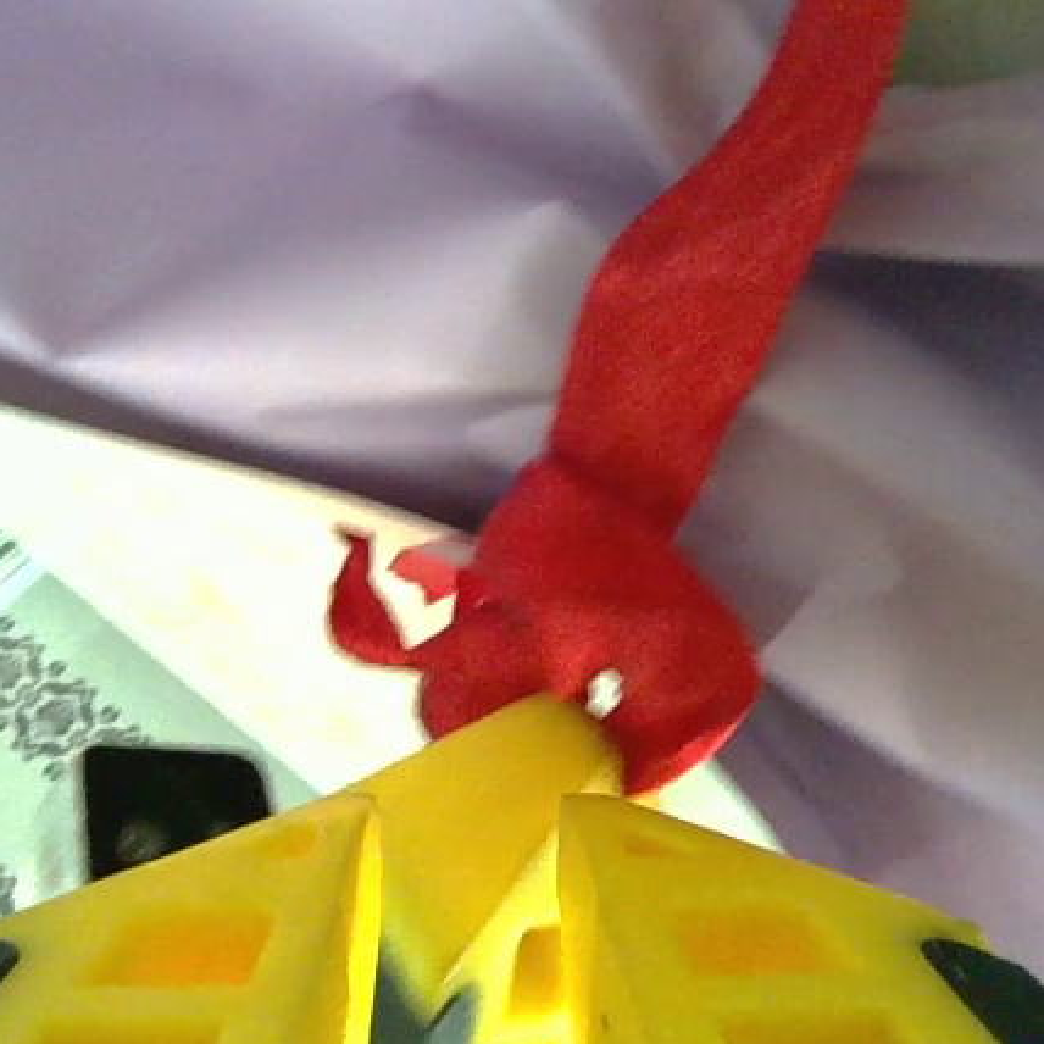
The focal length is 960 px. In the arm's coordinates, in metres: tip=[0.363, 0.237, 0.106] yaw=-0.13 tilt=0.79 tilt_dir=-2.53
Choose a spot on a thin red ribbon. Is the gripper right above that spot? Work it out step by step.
Thin red ribbon: pixel (579, 589)
Spot straight below the gripper: (630, 615)
Gap right in the image ≈ -0.007 m
Gap up in the image ≈ 0.000 m
Image right, in the arm's axes = (cos(yaw), sin(yaw)) = (cos(-0.13), sin(-0.13)) = (0.992, -0.130)
Image up, in the arm's axes = (-sin(yaw), cos(yaw)) = (0.130, 0.992)
Move = gap right · image right + gap up · image up = -0.007 · (0.992, -0.130) + 0.000 · (0.130, 0.992) = (-0.007, 0.001) m
Goal = tip + move = (0.363, 0.237) + (-0.007, 0.001) = (0.356, 0.238) m
Length of the move = √((-0.007)² + 0.001²) = 0.007 m
Lined up (within 0.02 m)? 0.007 < 0.02, so yes
